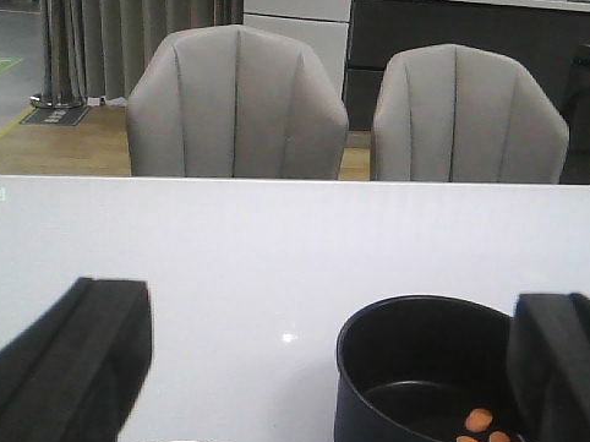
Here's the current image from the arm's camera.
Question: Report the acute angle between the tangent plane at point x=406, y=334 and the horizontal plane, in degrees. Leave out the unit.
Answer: 87

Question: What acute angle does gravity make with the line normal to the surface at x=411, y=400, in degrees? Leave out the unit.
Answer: 5

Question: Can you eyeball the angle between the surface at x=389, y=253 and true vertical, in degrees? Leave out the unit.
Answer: 90

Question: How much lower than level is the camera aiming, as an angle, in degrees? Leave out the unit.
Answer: 25

